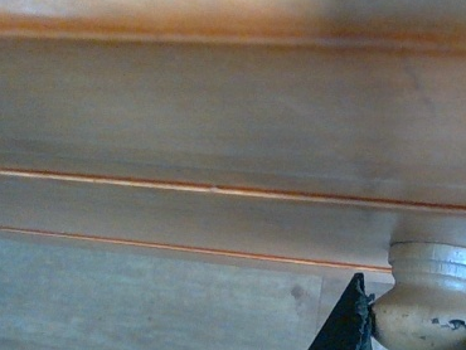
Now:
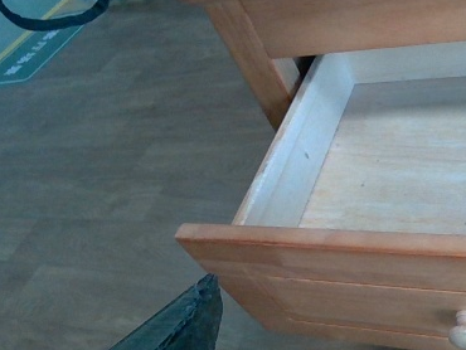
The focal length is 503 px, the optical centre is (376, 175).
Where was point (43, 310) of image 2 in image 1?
out of view
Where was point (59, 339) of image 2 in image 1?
out of view
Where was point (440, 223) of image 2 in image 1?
hidden
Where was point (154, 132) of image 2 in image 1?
out of view
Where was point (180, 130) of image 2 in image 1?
out of view
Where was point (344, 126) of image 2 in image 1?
out of view
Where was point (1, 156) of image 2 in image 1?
out of view
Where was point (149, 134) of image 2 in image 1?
out of view
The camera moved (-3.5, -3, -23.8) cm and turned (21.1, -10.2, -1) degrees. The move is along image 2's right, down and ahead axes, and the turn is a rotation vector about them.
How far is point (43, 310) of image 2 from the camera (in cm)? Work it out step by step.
Match in image 1: out of view, so can't triangulate
Depth ~ 90.3 cm
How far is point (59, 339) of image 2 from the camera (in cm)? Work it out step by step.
Match in image 1: out of view, so can't triangulate
Depth ~ 84.8 cm
